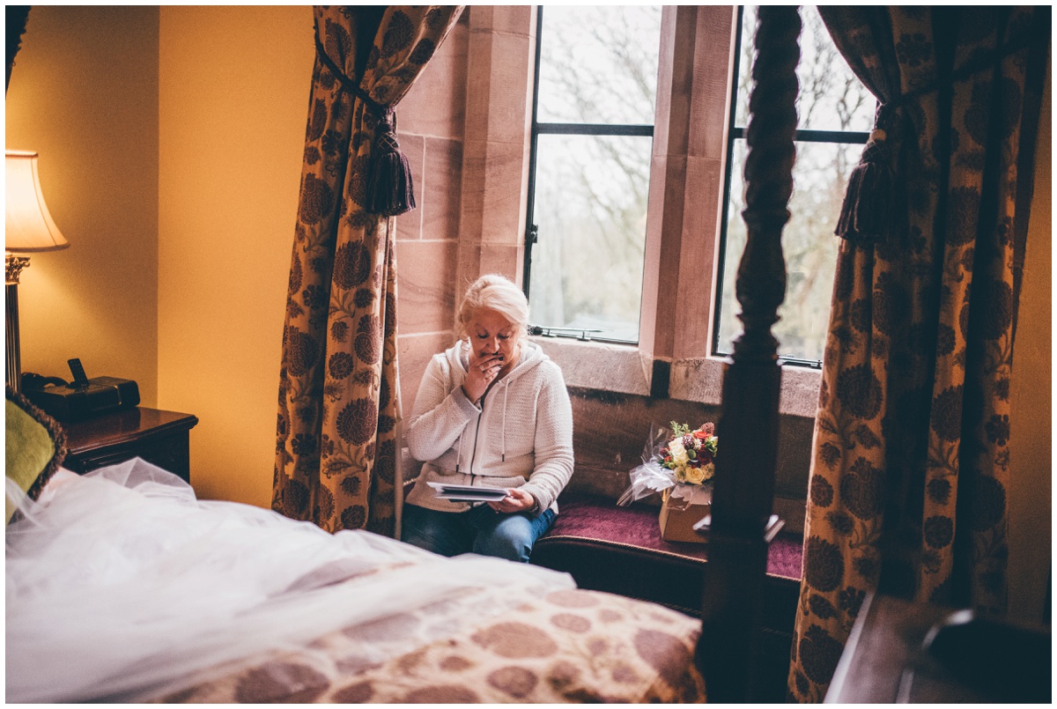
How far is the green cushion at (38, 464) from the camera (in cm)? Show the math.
Edges: (6, 385), (6, 525)
Actual size ≈ 28.4 cm
Apparent size = 525 − 385 = 140 px
Focal length ≈ 820 px
Distance from the camera = focal length × actual size ÷ apparent size = 820 × 28.4 ÷ 140 = 166.3 cm
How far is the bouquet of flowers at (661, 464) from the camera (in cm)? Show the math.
Edges: (619, 497), (712, 497)
Actual size ≈ 27.7 cm
Apparent size = 712 − 619 = 93 px
Distance from the camera = focal length × actual size ÷ apparent size = 820 × 27.7 ÷ 93 = 244.2 cm
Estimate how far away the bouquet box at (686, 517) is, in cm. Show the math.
Edges: (668, 489), (668, 541)
Actual size ≈ 15.7 cm
Apparent size = 541 − 489 = 52 px
Distance from the camera = focal length × actual size ÷ apparent size = 820 × 15.7 ÷ 52 = 247.6 cm
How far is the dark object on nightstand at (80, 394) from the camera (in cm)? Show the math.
Edges: (35, 404), (135, 381)
Actual size ≈ 33.5 cm
Apparent size = √((135 − 35)² + (404 − 381)²) = 103 px
Distance from the camera = focal length × actual size ÷ apparent size = 820 × 33.5 ÷ 103 = 266.7 cm
